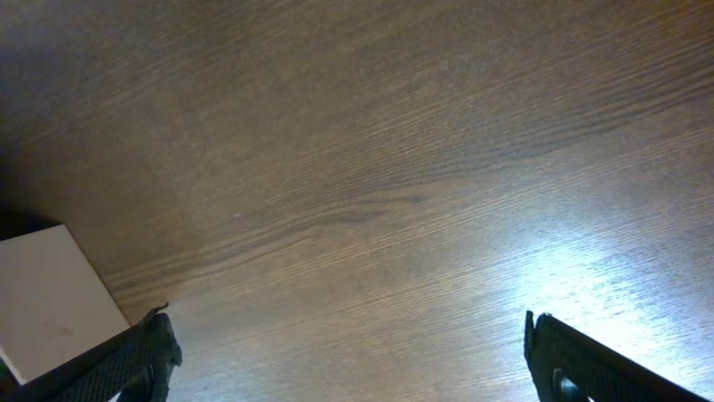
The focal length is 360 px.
| forward reach from the fingertips to the white block located at (x=46, y=302) (m) | 0.166 |
| the white block located at (x=46, y=302) horizontal side vs hand | left |
